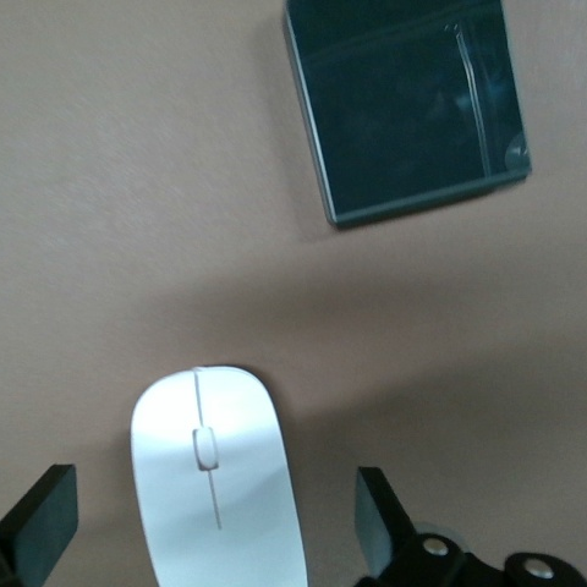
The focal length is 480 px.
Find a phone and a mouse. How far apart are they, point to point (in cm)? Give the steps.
Phone: at (404, 104), depth ≈ 17.0 cm
Mouse: at (215, 475), depth ≈ 17.8 cm
Gap in the image plane ≈ 15.3 cm
Depth gap = 17.8 - 17.0 = 0.8 cm
Total distance = sqrt(gap in the image plane^2 + depth gap^2) = sqrt(15.3^2 + 0.8^2) = 15.3 cm
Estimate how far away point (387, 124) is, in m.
0.171
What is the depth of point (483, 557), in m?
0.202
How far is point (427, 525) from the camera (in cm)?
19.8
